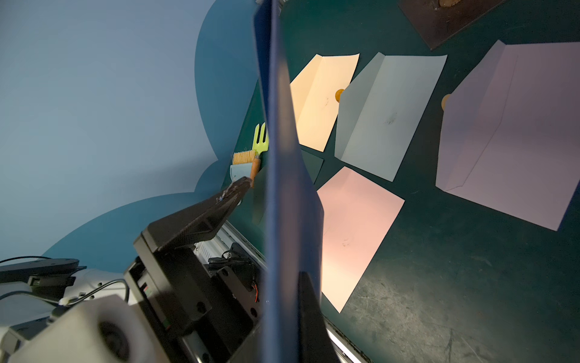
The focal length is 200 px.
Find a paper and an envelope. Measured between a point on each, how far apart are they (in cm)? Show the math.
Paper: at (361, 207), depth: about 38.4 cm
Envelope: at (508, 164), depth: about 27.2 cm
Offset across the image: about 17.4 cm
Depth offset = 38.4 - 27.2 = 11.2 cm
Total distance = sqrt(offset across the image^2 + depth offset^2) = sqrt(17.4^2 + 11.2^2) = 20.7 cm
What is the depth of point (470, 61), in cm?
32.4
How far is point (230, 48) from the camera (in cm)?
65.2
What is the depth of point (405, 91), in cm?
37.8
